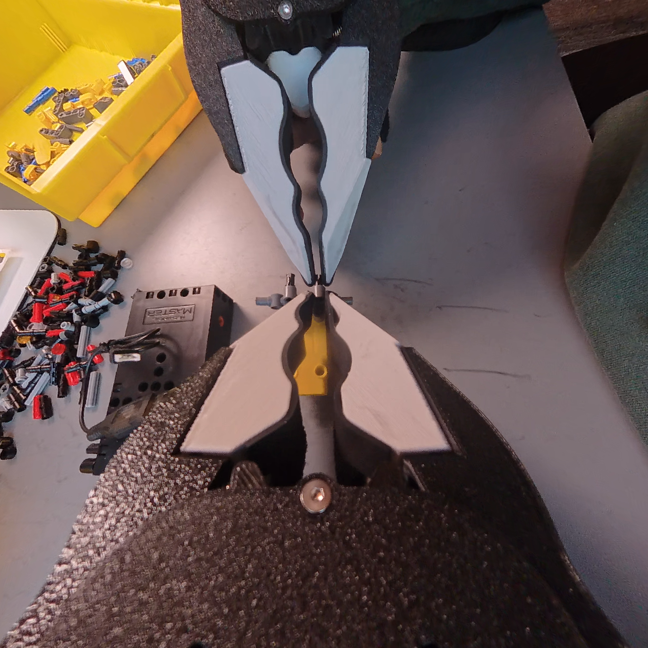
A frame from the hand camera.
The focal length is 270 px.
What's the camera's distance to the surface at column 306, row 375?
0.145 meters
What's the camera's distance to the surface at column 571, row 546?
0.118 meters
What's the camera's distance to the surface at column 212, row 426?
0.069 meters
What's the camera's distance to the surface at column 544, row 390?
0.139 meters
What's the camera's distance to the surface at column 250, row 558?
0.044 meters
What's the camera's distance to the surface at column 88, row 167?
0.197 meters
